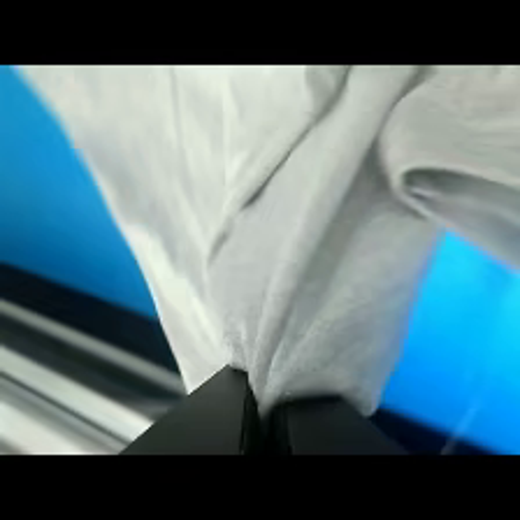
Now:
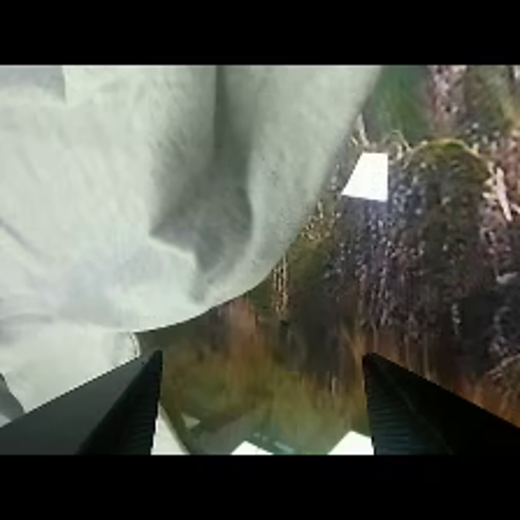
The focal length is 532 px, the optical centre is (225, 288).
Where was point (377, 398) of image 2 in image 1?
on the gripper
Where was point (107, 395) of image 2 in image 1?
on the gripper
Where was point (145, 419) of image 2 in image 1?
on the gripper
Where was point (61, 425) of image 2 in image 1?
on the gripper
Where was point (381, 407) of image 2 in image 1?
on the gripper
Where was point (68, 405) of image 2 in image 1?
on the gripper
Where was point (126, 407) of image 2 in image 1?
on the gripper
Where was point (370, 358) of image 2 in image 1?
on the gripper
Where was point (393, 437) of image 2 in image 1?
on the gripper
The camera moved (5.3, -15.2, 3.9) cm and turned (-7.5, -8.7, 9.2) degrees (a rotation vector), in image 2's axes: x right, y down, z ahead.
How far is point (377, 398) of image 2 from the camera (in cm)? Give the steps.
In image 1: it moves with the camera, so can't triangulate
Estimated depth ~ 15.1 cm
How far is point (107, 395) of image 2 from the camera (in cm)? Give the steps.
In image 1: it moves with the camera, so can't triangulate
Estimated depth ~ 12.8 cm
